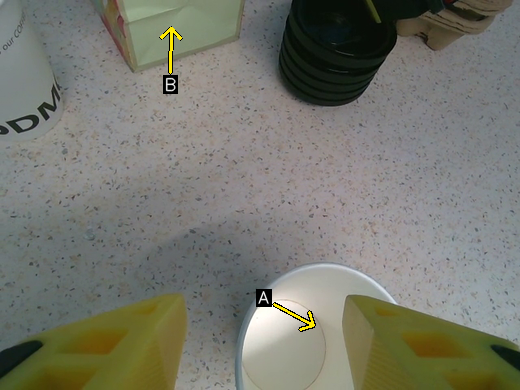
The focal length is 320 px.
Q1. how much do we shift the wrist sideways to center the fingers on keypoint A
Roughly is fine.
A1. right 4 centimetres

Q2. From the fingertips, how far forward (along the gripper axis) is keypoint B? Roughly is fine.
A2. 22 centimetres

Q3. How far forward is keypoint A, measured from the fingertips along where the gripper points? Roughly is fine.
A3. 10 centimetres

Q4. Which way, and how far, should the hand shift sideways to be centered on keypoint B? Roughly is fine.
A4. left 8 centimetres

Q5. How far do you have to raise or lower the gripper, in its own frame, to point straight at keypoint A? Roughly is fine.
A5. down 12 centimetres

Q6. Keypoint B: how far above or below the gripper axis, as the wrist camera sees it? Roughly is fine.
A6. up 8 centimetres

